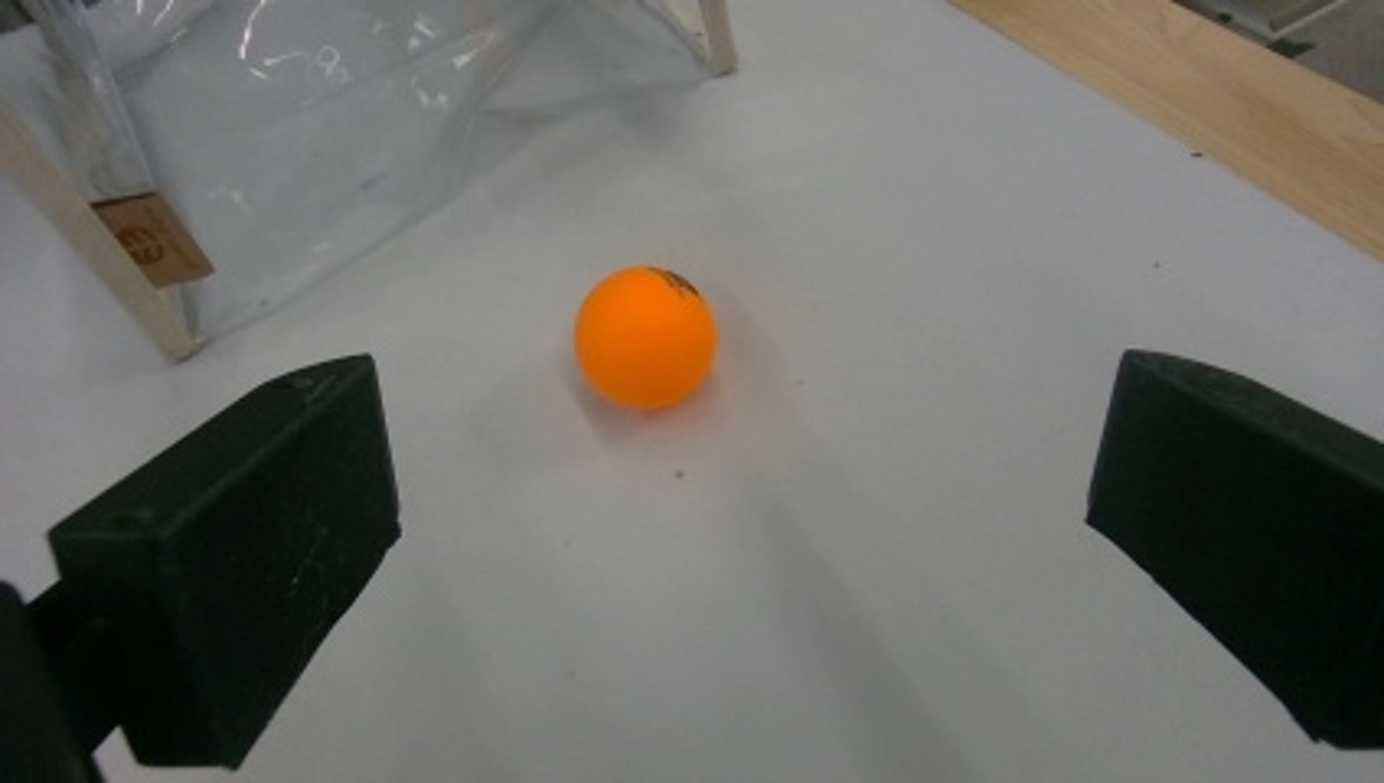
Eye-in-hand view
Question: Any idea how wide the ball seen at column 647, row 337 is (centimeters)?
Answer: about 3.8cm

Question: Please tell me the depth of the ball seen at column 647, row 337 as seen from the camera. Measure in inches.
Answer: about 7.3in

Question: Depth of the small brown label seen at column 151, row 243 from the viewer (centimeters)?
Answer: about 21.1cm

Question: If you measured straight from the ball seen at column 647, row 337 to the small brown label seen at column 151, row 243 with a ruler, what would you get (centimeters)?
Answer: about 15.5cm

